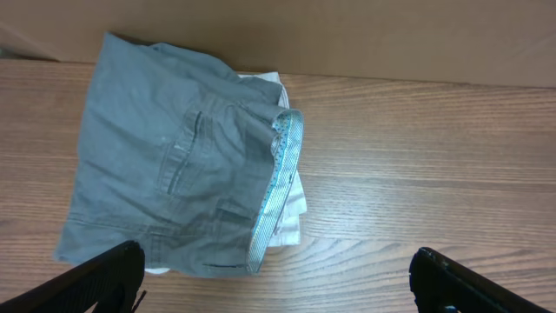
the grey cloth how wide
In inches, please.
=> Approximately 10.3 inches.
